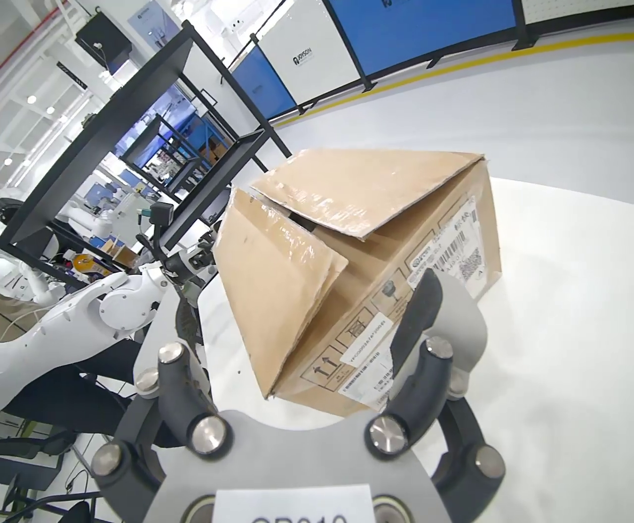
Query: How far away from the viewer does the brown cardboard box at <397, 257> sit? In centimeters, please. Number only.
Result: 16.9
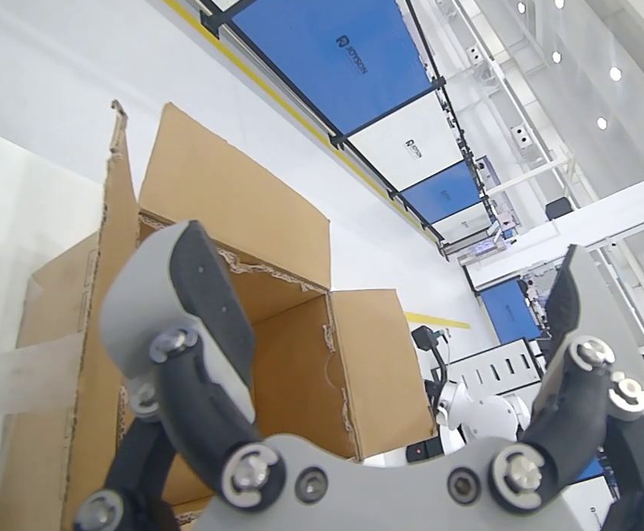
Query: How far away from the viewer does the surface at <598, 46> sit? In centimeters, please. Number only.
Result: 464.2
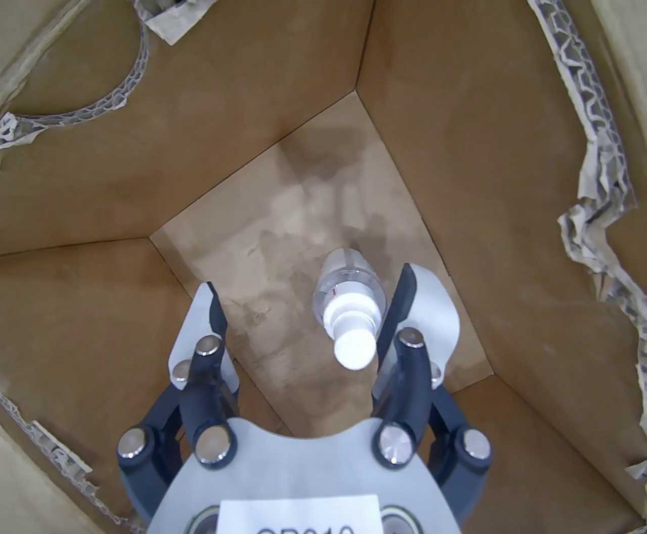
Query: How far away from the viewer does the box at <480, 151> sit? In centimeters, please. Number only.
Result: 10.0
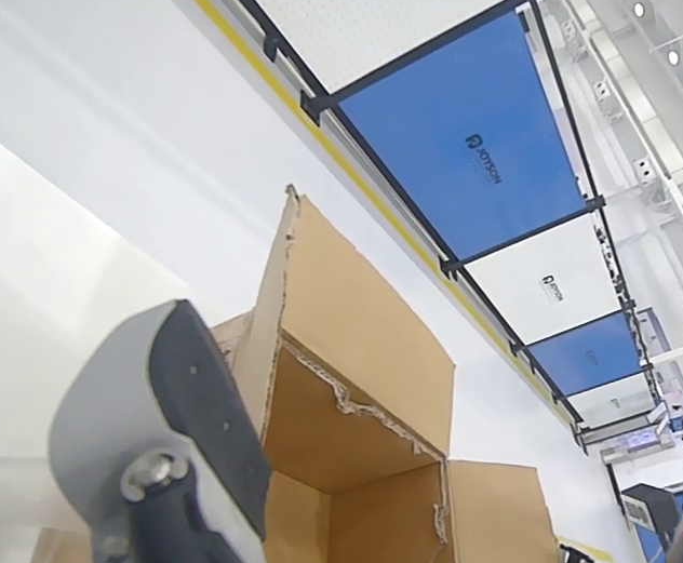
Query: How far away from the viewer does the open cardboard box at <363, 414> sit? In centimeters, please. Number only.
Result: 47.7
